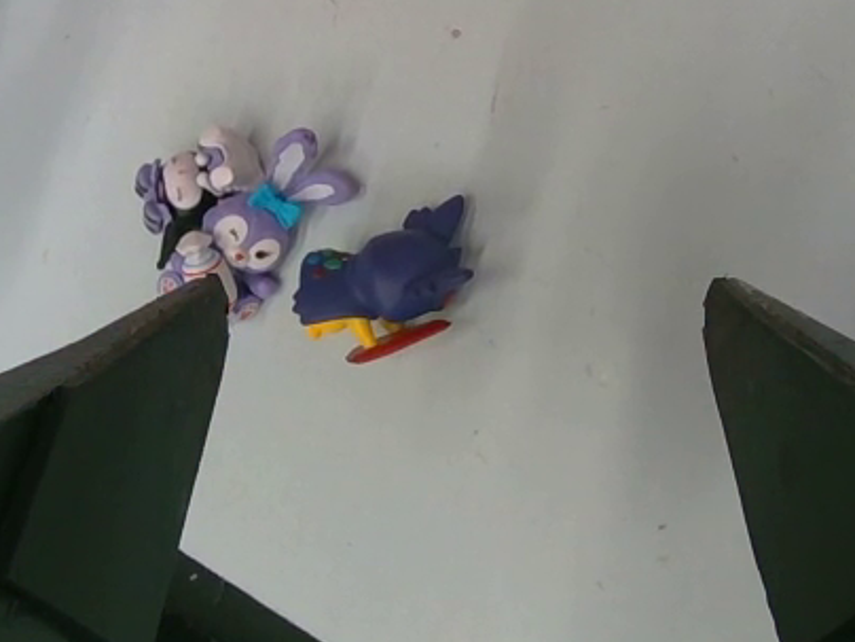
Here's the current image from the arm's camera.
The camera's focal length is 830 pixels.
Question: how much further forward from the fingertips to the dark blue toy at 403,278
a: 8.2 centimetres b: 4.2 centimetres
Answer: a

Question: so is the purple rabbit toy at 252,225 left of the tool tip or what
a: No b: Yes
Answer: b

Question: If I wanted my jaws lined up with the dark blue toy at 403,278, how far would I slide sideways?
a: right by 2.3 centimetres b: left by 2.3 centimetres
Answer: b

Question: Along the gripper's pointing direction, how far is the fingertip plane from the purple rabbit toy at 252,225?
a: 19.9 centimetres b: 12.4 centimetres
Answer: b

